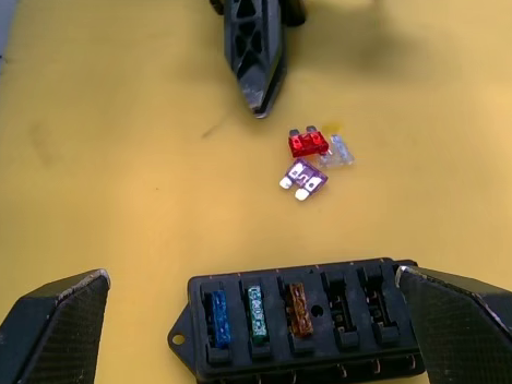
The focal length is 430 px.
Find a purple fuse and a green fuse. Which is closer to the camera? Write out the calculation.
Purple fuse: pixel (302, 174), depth ≈ 21.7 cm
Green fuse: pixel (259, 335), depth ≈ 15.0 cm
Depths: 15.0 < 21.7
Closer to the camera: green fuse
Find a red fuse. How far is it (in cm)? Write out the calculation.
Position in the image: (310, 143)
Endpoints: (289, 144), (324, 139)
Size in the image = √((324 - 289)² + (144 - 139)²) = 35 px
True size ≈ 1.9 cm
Depth = focal length × true size / size in the image = 430 × 1.9 / 35 = 23.3 cm
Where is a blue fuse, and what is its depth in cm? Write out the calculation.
Position in the image: (221, 324)
Endpoints: (217, 291), (224, 348)
Size in the image = √((224 - 217)² + (348 - 291)²) = 57 px
True size ≈ 2.1 cm
Depth = focal length × true size / size in the image = 430 × 2.1 / 57 = 15.8 cm
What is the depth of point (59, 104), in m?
0.23
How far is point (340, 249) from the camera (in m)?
0.20
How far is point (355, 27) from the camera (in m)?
0.26
